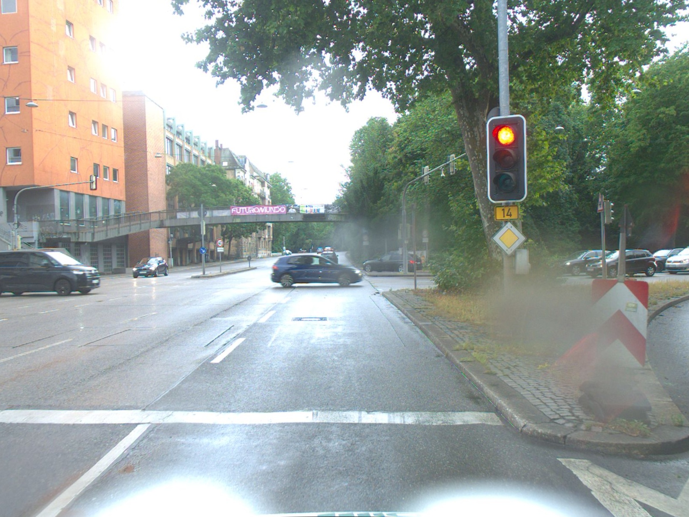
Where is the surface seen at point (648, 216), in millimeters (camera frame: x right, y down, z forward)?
(28153, -3684, 64662)

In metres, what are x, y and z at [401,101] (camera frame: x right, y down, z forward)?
(1.91, -4.95, 23.00)

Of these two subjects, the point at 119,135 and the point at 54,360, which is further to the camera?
the point at 119,135

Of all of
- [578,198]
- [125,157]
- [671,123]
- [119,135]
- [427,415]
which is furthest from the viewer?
[125,157]

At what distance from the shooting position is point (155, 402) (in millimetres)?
7031

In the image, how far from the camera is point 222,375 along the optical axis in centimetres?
858

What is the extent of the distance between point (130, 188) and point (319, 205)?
21997 mm

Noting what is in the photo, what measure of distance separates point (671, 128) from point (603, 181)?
9.21 metres

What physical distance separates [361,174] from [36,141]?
30761 millimetres

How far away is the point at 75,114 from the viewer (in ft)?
209

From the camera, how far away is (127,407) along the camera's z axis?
6953 millimetres

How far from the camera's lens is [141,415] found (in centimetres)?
656

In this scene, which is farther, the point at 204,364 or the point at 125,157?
the point at 125,157

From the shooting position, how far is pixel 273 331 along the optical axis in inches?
537

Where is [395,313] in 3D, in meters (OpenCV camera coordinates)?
(1.29, 1.31, 17.65)

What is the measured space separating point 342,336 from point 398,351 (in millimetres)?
2014

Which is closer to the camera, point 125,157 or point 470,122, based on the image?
point 470,122

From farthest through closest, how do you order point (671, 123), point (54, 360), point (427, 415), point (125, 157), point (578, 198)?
point (125, 157) > point (578, 198) > point (671, 123) > point (54, 360) > point (427, 415)

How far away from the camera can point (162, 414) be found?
6559 millimetres

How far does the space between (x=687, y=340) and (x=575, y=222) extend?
5397 centimetres

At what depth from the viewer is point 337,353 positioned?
1065cm

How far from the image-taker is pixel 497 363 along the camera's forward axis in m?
8.94

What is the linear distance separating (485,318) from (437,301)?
4.34m
